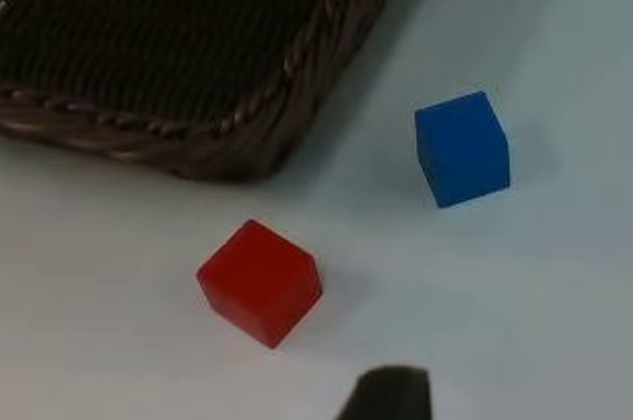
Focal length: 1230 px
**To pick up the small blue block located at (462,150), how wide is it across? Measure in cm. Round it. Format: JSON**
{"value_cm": 4}

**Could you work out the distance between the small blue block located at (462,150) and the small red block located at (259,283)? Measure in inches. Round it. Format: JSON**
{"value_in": 4}

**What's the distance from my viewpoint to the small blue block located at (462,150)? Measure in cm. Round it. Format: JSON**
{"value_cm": 46}

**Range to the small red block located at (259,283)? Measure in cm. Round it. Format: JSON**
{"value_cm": 43}

